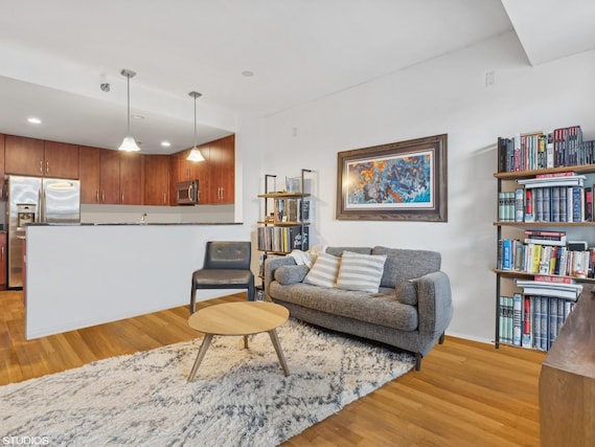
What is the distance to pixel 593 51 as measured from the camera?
7.71 feet

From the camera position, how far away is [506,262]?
254cm

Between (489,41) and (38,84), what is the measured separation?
13.3ft

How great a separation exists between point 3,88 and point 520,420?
4833mm

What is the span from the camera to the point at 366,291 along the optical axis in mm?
2809

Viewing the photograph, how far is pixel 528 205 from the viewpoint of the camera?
2.45 m

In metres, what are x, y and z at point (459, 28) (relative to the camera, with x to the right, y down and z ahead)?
(1.31, -1.57, 2.63)

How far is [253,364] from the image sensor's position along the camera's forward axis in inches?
90.1

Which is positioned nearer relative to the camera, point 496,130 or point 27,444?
point 27,444

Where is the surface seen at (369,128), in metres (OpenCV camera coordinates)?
(0.79, -1.04, 3.57)

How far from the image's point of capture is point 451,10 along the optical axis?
2.40 metres

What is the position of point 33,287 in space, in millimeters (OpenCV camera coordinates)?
(-2324, 563, 2907)

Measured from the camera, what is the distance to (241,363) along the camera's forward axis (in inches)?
90.6

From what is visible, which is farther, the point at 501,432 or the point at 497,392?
the point at 497,392

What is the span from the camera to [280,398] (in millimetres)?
1880

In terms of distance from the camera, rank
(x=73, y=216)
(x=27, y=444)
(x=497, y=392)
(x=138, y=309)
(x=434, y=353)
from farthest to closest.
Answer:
(x=73, y=216), (x=138, y=309), (x=434, y=353), (x=497, y=392), (x=27, y=444)

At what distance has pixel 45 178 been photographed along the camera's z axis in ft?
16.5

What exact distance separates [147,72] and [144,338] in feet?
8.59

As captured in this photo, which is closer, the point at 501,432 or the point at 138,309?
the point at 501,432

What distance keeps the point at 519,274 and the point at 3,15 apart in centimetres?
436

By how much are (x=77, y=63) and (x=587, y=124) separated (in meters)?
4.40

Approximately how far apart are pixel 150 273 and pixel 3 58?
2357 millimetres

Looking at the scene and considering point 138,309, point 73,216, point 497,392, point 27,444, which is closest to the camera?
point 27,444
